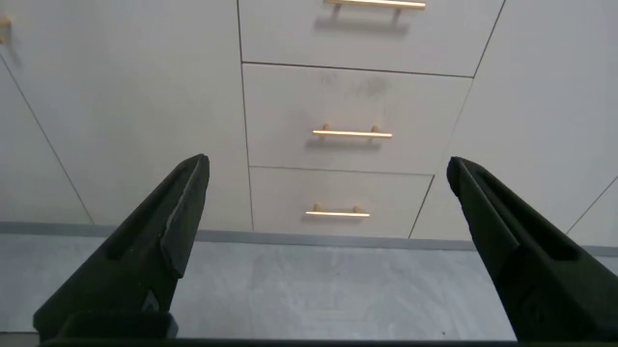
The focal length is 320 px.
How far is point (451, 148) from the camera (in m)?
0.68
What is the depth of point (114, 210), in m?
0.79
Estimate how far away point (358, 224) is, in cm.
84.2
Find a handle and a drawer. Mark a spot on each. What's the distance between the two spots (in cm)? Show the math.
Handle: pixel (357, 213), depth ≈ 79.9 cm
Drawer: pixel (387, 194), depth ≈ 75.9 cm
Difference in the image plane ≈ 8.3 cm
Depth difference = 79.9 - 75.9 = 4.0 cm
Distance = √(difference in the image plane² + depth difference²) = √(8.3² + 4.0²) = 9.2 cm
